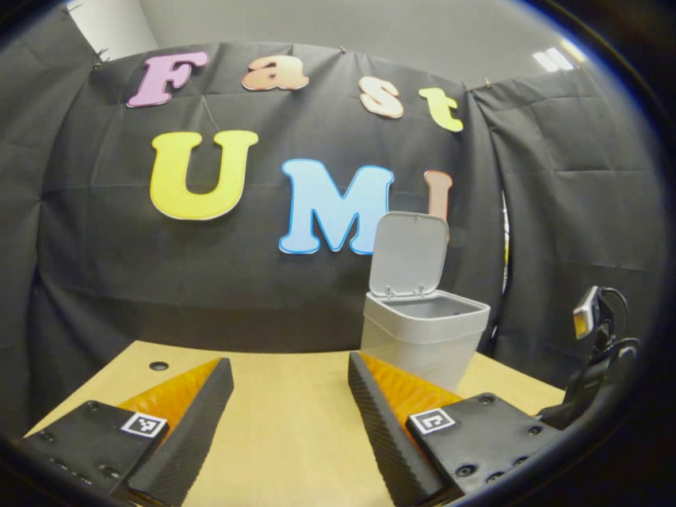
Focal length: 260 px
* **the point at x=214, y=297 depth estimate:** 71 cm
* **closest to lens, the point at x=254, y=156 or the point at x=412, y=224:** the point at x=412, y=224
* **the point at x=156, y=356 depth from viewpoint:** 57 cm
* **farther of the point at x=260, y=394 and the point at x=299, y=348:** the point at x=299, y=348
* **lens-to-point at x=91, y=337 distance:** 56 cm
